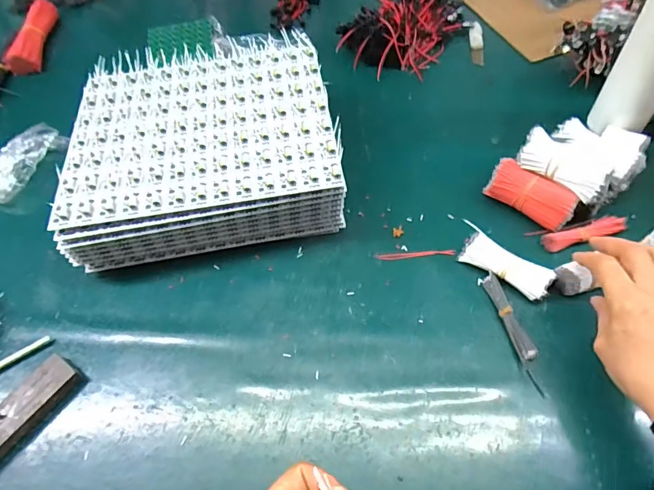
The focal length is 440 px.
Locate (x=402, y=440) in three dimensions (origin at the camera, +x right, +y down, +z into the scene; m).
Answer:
(0.065, 0.169, 0.379)

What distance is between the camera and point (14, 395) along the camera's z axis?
41.7cm

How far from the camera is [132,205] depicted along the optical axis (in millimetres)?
431

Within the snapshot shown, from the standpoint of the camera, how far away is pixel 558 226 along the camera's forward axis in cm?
47.1

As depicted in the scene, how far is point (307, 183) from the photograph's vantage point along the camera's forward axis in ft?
1.435

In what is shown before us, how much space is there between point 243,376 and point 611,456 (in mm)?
325

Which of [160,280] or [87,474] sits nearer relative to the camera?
[87,474]

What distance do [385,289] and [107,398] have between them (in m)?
0.292

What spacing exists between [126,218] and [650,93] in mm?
584

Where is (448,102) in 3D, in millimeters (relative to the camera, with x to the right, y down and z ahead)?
(176, -205, 632)

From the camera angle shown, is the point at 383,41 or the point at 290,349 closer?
the point at 290,349

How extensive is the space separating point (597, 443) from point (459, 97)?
46.8cm

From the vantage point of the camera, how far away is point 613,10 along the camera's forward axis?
2.015 ft

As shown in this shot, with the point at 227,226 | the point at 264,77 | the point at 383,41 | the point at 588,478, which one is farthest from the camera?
the point at 383,41

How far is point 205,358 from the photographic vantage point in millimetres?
432

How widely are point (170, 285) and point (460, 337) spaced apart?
12.17 inches

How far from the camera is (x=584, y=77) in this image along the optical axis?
607 millimetres

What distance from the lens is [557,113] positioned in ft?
1.929

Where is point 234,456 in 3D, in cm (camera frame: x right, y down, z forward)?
(-8.0, 18.4, 38.0)

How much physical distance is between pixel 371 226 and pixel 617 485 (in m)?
0.321

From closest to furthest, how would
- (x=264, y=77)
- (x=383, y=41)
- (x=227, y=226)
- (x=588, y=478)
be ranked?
(x=588, y=478), (x=227, y=226), (x=264, y=77), (x=383, y=41)

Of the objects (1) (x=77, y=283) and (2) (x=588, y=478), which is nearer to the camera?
(2) (x=588, y=478)

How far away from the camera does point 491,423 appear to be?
0.381 m
